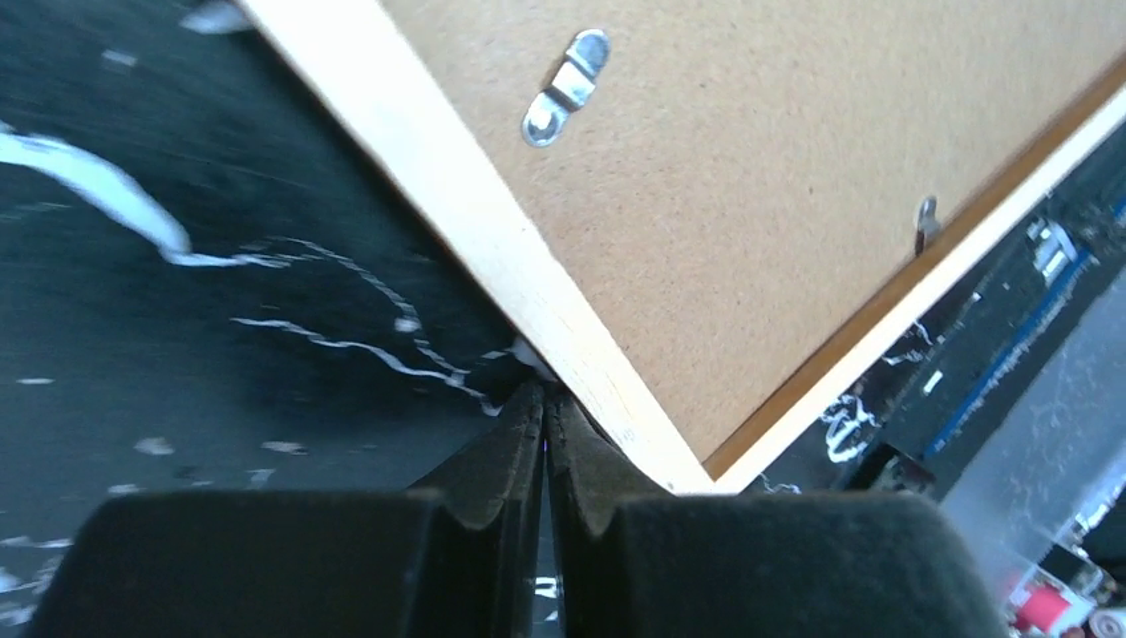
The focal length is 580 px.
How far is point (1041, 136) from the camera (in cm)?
19.6
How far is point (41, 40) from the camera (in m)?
0.079
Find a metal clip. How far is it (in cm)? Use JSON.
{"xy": [564, 96], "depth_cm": 11.3}
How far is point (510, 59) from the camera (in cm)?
10.6
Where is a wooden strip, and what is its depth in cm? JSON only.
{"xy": [1092, 118], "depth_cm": 19.7}
